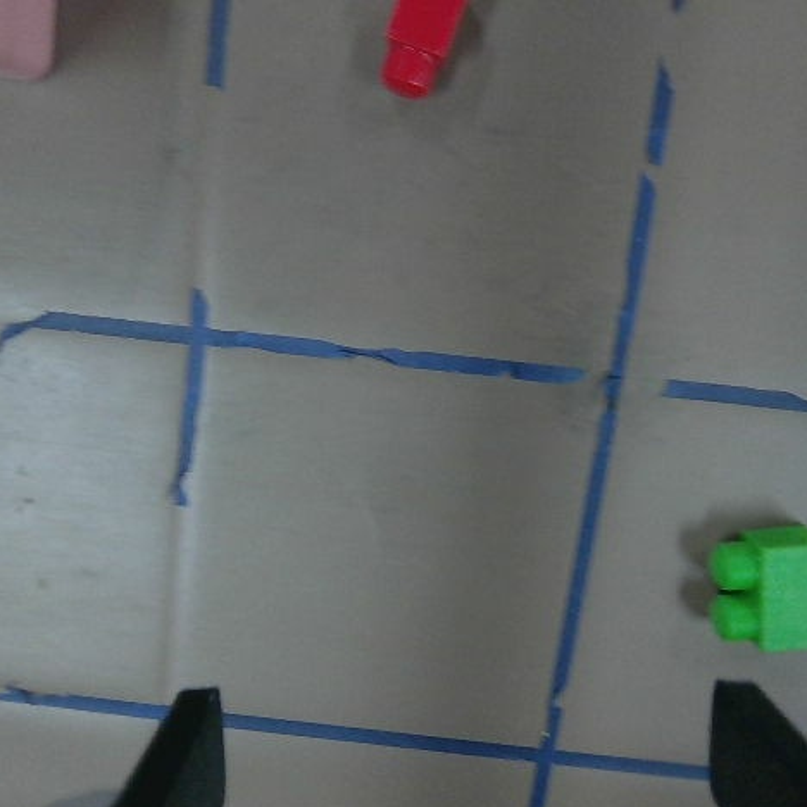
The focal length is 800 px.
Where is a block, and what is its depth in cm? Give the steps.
Position in the image: (773, 576)
Opposite edges: (771, 528), (771, 650)
Apparent span = 650 - 528 = 122 px
Physical span ≈ 6.8 cm
Depth = focal length · physical span / apparent span = 800 · 6.8 / 122 = 44.6 cm
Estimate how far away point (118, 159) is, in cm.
44.0
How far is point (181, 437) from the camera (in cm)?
47.0
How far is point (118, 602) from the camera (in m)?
0.492
